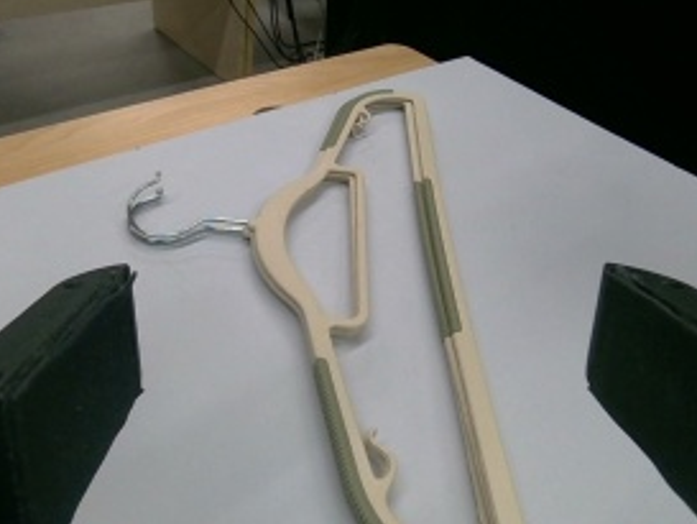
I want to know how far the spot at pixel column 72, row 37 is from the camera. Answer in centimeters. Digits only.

186.5

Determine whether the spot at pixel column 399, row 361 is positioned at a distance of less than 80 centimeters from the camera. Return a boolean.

true

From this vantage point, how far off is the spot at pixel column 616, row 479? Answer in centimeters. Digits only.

27.5

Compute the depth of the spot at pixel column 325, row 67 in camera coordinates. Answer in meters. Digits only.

0.608

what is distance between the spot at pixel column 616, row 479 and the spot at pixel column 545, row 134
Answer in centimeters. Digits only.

33.9

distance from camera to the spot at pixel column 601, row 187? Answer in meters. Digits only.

0.470

